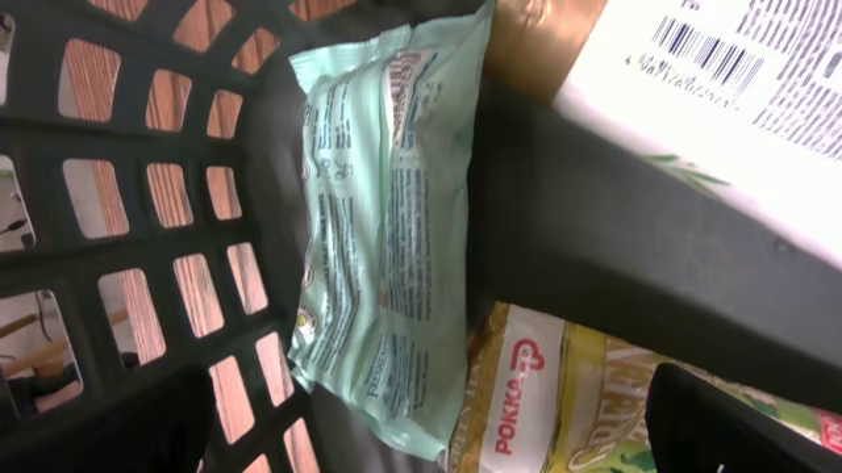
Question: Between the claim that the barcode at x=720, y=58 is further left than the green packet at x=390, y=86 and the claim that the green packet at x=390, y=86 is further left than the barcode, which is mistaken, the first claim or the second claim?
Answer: the first claim

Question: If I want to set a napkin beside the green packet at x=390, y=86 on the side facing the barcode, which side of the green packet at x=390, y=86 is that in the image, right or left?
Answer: right

